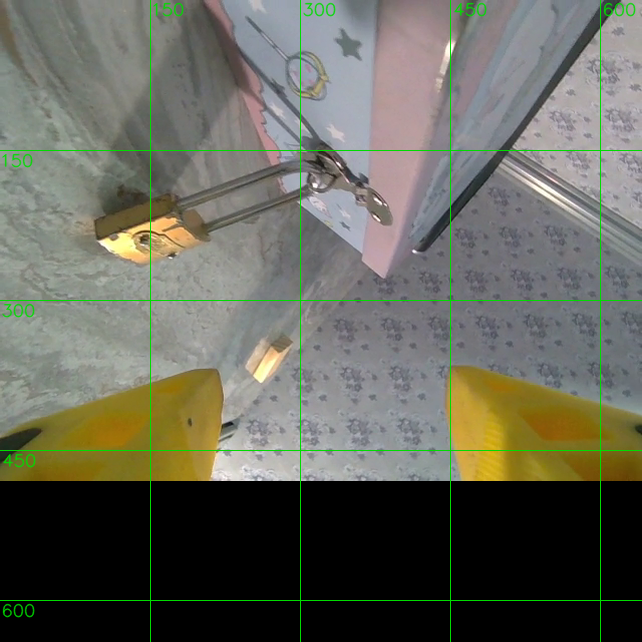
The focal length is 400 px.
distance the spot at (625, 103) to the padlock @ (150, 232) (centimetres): 69.5
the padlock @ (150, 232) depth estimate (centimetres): 12.3
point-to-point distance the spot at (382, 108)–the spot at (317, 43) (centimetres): 1.9
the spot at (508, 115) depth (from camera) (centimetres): 15.6
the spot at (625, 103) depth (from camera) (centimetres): 57.0
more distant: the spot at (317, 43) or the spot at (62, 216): spot at (62, 216)
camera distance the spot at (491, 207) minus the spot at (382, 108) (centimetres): 71.1
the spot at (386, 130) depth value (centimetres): 8.5
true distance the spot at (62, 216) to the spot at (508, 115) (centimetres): 16.1
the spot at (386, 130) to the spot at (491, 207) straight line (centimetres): 77.6
